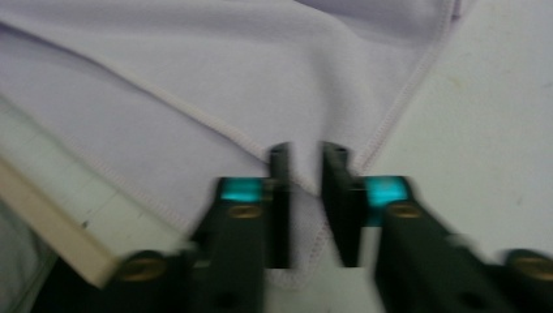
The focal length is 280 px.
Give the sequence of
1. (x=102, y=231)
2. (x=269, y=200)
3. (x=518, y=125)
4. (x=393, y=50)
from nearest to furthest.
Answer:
(x=269, y=200) < (x=102, y=231) < (x=518, y=125) < (x=393, y=50)

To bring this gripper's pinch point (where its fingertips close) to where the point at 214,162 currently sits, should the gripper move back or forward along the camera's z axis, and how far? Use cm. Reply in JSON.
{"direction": "forward", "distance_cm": 4.2}

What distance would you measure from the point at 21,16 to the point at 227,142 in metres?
0.21

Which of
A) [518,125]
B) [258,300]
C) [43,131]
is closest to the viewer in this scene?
[258,300]

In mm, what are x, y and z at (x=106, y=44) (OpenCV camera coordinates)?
(-129, -84, 213)

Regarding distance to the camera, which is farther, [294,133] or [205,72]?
[205,72]

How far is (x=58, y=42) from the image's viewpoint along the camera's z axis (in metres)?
0.21

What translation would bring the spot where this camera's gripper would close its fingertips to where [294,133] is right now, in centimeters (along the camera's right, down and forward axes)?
(0.1, -1.9, 4.9)

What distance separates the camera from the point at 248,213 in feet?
0.22

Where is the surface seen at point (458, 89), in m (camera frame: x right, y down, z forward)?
(0.113, -0.041, 0.174)

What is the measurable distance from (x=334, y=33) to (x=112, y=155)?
163 mm

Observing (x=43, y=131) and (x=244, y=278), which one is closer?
(x=244, y=278)

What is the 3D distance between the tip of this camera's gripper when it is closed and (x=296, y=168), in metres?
0.03

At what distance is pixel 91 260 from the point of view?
0.12 metres

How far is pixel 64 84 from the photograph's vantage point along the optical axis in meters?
0.20

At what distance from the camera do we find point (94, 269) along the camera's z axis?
0.357 ft

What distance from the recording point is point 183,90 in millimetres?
186

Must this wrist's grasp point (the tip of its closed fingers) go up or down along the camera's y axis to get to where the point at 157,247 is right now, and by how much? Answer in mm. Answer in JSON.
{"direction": "down", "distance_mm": 34}

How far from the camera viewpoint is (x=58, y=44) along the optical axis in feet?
0.71

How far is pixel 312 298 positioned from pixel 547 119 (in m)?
0.16

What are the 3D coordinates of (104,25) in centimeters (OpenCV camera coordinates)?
(-13.4, -10.3, 22.1)

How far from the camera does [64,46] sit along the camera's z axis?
0.699ft

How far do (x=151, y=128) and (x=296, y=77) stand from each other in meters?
0.10

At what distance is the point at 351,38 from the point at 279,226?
0.17m

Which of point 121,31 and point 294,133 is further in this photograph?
point 121,31

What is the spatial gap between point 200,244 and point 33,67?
23.9 centimetres

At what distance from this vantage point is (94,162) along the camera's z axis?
0.16 metres
